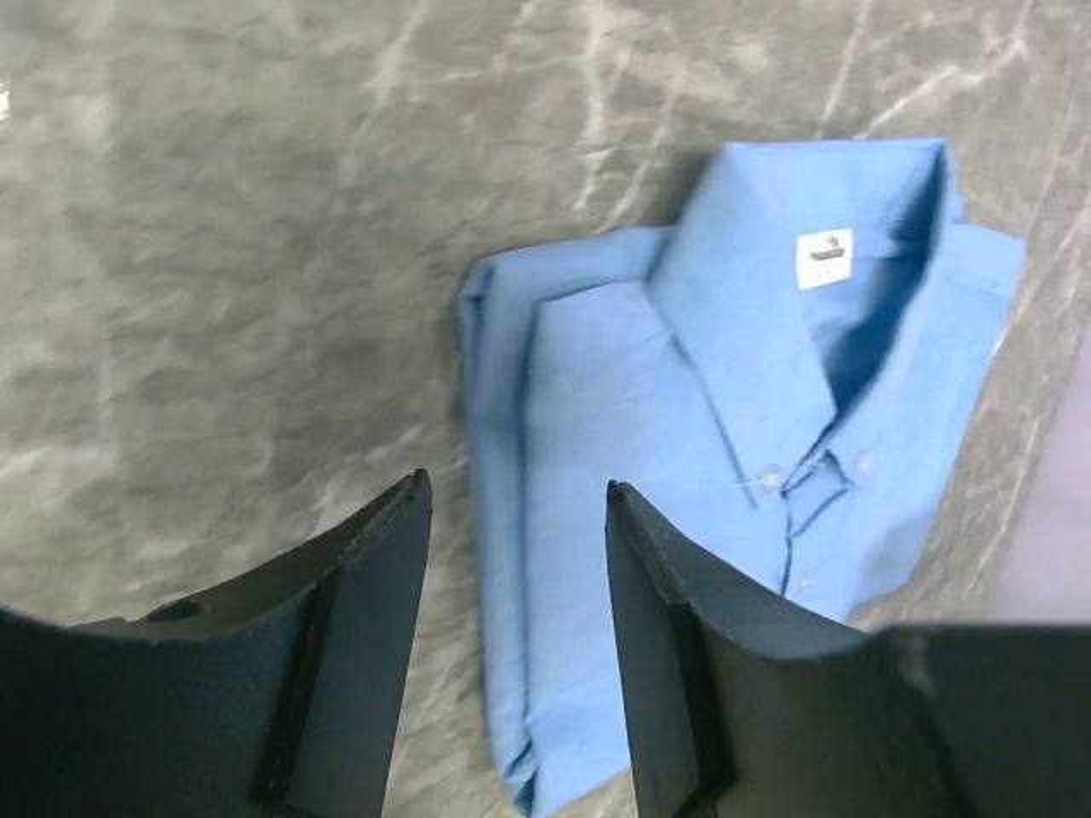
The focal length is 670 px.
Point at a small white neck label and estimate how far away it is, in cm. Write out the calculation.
Pixel: (824, 258)
Endpoints: (821, 234), (828, 283)
Size in the image = √((828 − 821)² + (283 − 234)²) = 49 px
Actual size ≈ 1.8 cm
Depth = focal length × actual size / size in the image = 670 × 1.8 / 49 = 24.6 cm
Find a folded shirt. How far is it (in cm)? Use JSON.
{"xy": [682, 478], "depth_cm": 22.1}
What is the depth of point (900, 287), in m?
0.267
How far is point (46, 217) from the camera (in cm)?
13.5
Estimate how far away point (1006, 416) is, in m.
0.464
